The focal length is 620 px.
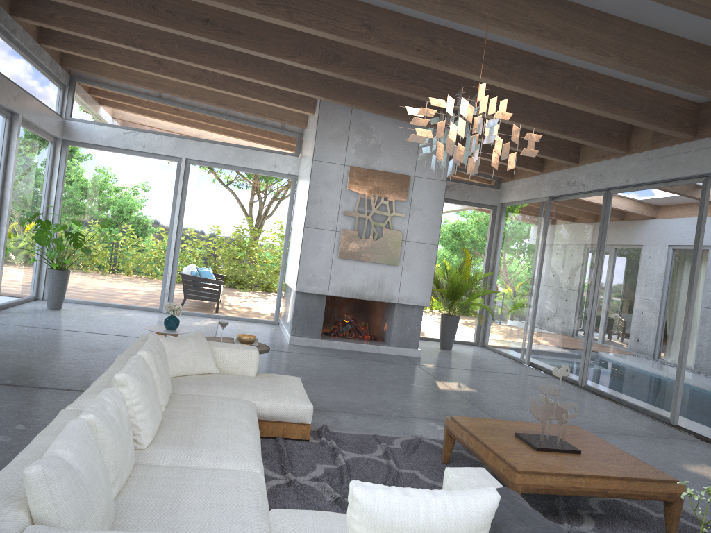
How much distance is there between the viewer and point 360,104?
27.4ft

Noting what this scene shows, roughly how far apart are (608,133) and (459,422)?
517 centimetres

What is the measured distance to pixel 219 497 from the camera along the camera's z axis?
254 centimetres

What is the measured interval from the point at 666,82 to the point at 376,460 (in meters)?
4.07

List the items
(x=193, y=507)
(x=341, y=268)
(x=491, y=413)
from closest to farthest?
(x=193, y=507)
(x=491, y=413)
(x=341, y=268)

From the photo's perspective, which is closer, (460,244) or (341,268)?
(341,268)

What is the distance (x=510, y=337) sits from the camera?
10.6m

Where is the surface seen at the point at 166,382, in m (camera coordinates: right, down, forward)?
(-1.16, 0.71, 3.78)

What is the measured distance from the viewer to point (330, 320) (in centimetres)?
1112

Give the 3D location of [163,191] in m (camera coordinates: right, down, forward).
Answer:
(-3.29, -1.29, 10.55)

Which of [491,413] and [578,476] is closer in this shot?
[578,476]

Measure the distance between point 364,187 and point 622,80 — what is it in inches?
147

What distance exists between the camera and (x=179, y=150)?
1052cm

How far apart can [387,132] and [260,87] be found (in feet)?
6.63

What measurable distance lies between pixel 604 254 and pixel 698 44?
11.6ft

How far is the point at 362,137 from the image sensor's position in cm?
899

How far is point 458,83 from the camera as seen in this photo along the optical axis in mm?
7372

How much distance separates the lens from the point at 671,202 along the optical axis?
23.6 feet

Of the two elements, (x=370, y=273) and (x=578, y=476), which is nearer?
(x=578, y=476)

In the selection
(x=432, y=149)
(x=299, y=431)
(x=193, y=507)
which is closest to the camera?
(x=193, y=507)

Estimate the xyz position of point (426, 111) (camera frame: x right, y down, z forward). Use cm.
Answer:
(40, -87, 347)

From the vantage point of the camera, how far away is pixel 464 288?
10149mm

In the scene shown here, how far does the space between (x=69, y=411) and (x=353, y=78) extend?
539 centimetres
